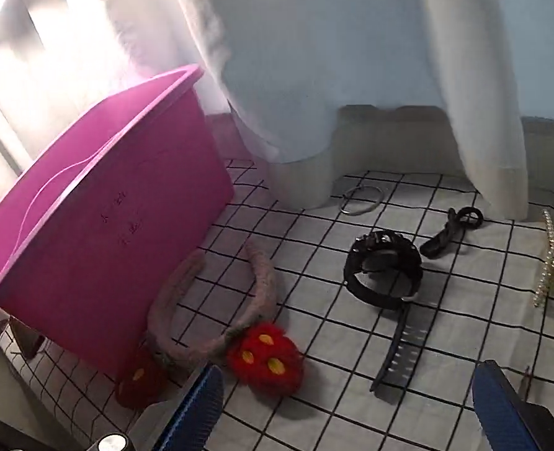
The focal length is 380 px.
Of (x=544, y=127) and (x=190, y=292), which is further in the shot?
(x=190, y=292)

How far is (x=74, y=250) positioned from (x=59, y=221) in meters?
0.037

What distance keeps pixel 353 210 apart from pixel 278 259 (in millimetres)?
100

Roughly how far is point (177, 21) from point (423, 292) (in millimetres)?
471

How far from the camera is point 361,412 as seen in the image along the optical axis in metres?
0.264

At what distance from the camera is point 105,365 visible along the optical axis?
371mm

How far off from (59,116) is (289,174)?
0.533 meters

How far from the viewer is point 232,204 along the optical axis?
0.522m

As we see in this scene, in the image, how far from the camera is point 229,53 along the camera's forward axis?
0.349m

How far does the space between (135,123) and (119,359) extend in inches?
9.72

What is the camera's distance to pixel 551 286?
0.270 m

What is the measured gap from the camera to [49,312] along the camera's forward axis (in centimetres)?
30.4

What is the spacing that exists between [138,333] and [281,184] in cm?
23.9

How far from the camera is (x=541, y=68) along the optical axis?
27.0cm

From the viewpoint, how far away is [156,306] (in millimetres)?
400

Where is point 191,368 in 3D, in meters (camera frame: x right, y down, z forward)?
(-0.085, 0.131, 0.339)

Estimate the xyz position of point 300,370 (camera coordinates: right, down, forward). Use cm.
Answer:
(1.7, 11.6, 29.2)

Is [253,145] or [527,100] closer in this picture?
[527,100]

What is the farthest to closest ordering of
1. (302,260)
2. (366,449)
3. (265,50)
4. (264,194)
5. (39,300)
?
(264,194) > (302,260) > (265,50) > (39,300) > (366,449)

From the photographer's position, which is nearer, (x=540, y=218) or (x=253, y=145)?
(x=540, y=218)

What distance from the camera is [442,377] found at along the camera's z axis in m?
0.257

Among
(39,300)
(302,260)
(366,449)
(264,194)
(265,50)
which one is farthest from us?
(264,194)

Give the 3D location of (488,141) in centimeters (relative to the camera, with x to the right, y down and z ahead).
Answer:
(17.9, -7.8, 29.1)
